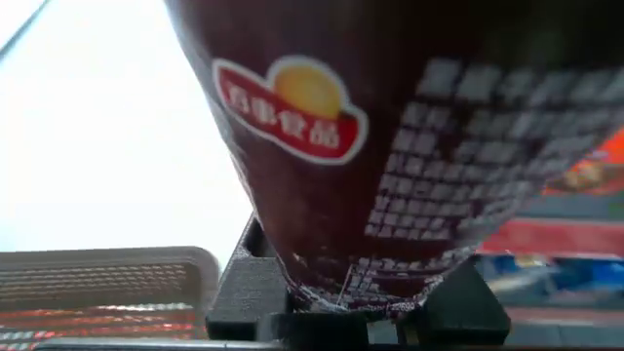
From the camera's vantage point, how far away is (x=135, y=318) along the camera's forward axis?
322 mm

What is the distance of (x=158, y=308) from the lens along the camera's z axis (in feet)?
1.057

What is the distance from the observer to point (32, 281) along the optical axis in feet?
0.977

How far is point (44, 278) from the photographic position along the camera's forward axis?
11.87 inches

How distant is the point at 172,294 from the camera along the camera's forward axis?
316mm

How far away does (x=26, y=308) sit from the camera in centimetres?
31.7

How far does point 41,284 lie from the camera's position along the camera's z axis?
0.303 meters

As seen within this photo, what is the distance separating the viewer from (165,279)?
308 mm

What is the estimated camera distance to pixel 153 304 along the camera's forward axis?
12.63 inches
